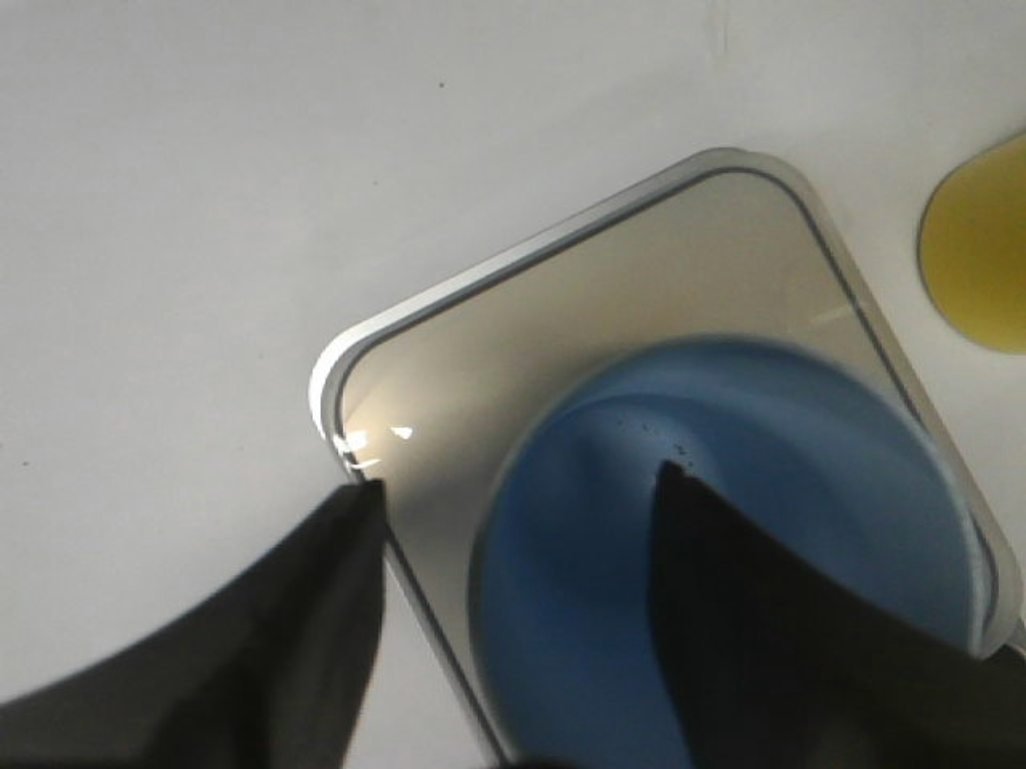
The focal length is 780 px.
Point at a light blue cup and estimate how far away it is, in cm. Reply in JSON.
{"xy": [828, 465], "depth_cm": 18.7}
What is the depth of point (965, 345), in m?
0.238
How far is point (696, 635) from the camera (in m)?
0.105
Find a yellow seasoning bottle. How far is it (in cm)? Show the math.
Position in the image: (973, 220)
Edge pixels: (972, 159), (972, 338)
Size in pixels = 338 − 159 = 179 px
Actual size ≈ 5.3 cm
Depth = focal length × actual size ÷ size in pixels = 780 × 5.3 ÷ 179 = 23.1 cm
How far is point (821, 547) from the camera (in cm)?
18.2
